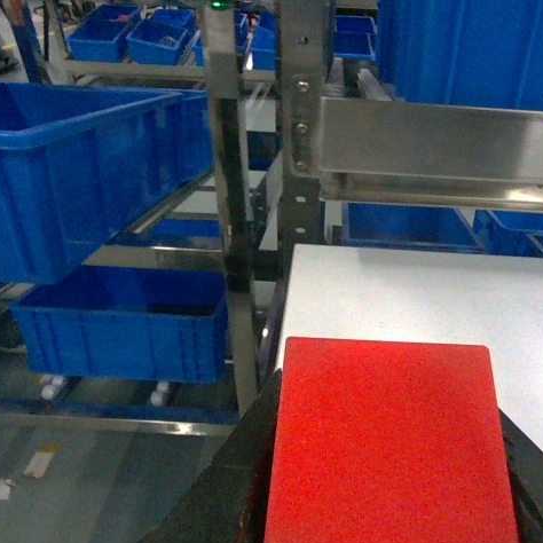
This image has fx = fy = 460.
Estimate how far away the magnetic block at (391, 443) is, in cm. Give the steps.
Actual size ≈ 3.5 cm
Endpoints: (274, 443), (503, 443)
Size in pixels = 503 - 274 = 229 px
Distance from the camera = focal length * actual size / size in pixels = 460 * 3.5 / 229 = 7.0 cm
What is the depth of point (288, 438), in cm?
6.9
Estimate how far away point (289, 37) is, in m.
0.519
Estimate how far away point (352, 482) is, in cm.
6.6
